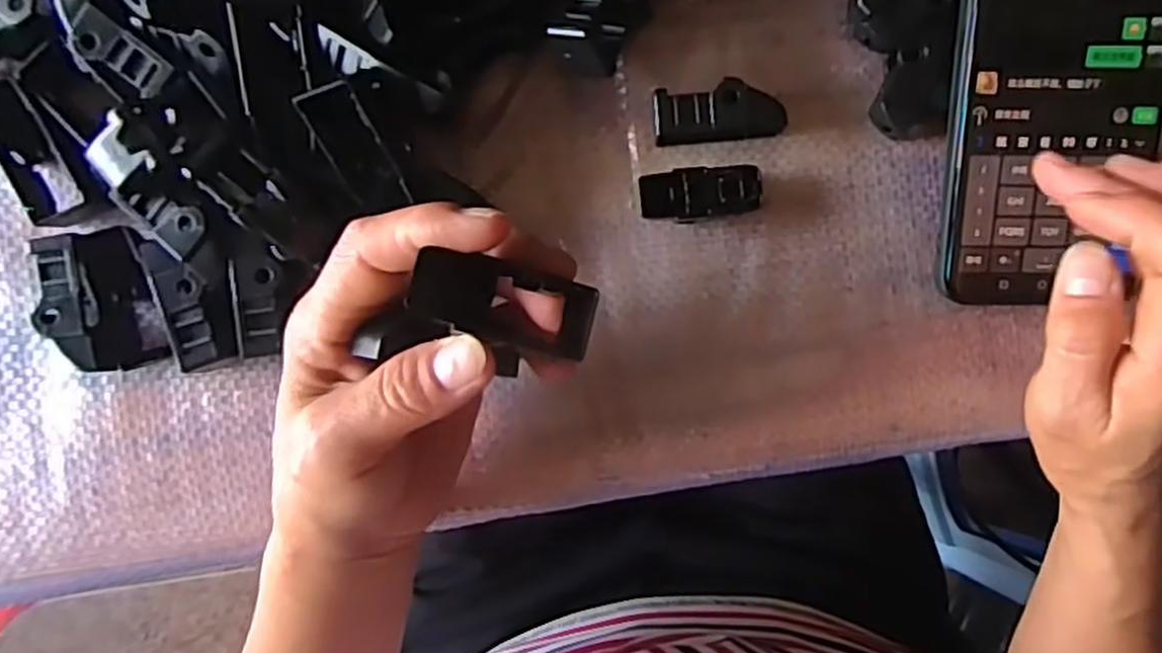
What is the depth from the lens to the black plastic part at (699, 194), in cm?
29.9
